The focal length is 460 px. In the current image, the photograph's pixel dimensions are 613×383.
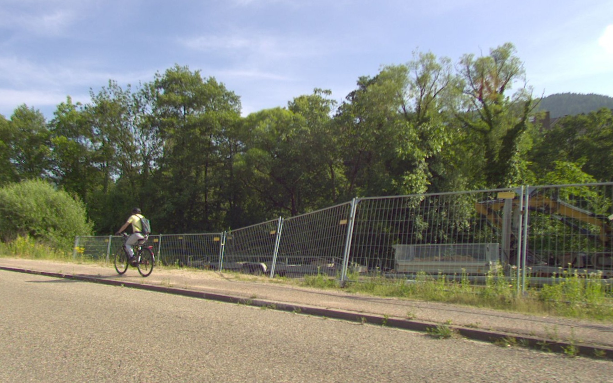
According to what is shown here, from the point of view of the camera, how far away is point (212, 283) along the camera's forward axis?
10.1 m

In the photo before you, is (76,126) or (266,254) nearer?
(266,254)

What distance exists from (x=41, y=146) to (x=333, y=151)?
26.6 m

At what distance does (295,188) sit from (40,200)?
15.4m

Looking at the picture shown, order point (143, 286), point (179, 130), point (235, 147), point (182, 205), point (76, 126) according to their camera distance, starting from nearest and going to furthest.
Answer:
1. point (143, 286)
2. point (182, 205)
3. point (179, 130)
4. point (235, 147)
5. point (76, 126)

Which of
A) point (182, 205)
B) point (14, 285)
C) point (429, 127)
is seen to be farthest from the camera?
point (182, 205)

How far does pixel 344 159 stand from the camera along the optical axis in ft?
99.3

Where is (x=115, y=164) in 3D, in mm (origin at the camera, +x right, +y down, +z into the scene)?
(-16004, -2205, 37475)

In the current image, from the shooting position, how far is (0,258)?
61.3ft

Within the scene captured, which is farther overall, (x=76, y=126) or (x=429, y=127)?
(x=76, y=126)

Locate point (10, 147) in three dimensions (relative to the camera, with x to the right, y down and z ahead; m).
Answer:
(-25.42, -3.70, 37.83)

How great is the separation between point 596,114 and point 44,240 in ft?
202

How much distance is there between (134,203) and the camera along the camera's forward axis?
2989 cm

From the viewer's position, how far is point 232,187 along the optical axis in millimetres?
32219

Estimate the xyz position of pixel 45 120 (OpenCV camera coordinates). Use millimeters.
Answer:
(-23787, -6260, 40332)

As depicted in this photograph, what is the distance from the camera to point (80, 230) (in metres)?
24.7

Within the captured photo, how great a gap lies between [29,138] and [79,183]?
23.9 feet

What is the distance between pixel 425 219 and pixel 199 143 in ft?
62.0

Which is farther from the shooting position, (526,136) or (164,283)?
(526,136)

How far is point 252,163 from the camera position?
2667cm

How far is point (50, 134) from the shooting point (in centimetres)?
3706

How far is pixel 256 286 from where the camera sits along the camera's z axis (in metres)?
9.52

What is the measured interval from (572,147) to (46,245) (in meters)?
59.4
